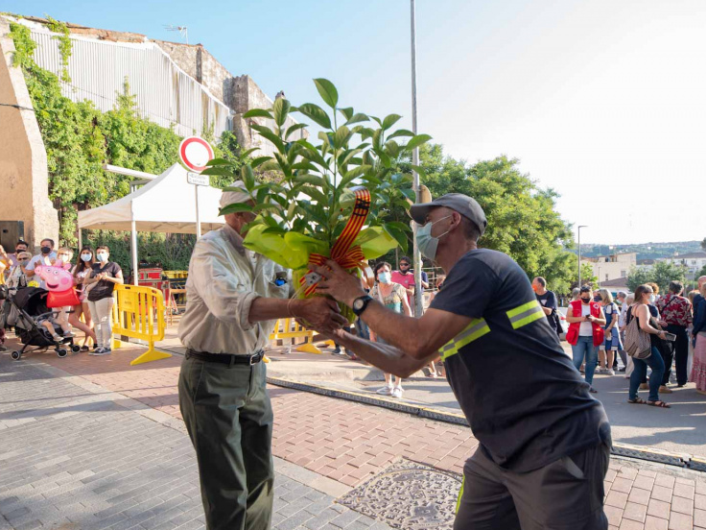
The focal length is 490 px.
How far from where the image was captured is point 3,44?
55.7 feet

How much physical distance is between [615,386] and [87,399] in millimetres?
8539

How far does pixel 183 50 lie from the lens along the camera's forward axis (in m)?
22.9

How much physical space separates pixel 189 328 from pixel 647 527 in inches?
126

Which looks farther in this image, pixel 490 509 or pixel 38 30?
pixel 38 30

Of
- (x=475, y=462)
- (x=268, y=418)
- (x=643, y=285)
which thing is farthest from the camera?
(x=643, y=285)

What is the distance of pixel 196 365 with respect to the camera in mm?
2593

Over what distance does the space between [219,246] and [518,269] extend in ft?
4.97

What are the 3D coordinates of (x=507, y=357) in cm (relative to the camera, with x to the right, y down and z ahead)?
(61, 37, 192)

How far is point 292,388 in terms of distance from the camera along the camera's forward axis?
23.7ft

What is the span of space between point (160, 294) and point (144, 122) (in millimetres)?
13510

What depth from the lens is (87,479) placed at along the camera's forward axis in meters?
4.19

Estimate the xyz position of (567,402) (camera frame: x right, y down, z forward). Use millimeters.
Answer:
(835, 535, 1878)

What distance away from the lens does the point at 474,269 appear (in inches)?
75.7

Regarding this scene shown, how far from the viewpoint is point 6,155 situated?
1771 centimetres

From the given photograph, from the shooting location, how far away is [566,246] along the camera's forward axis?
37285mm

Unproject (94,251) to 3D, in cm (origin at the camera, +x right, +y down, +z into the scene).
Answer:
(-873, -47, 1721)

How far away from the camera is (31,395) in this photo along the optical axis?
680 centimetres

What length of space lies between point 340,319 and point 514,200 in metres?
30.8

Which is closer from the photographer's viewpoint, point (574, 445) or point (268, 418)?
point (574, 445)

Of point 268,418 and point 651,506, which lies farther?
point 651,506

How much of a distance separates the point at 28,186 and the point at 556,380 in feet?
61.6

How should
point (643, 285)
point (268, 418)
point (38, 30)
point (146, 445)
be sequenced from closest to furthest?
point (268, 418)
point (146, 445)
point (643, 285)
point (38, 30)
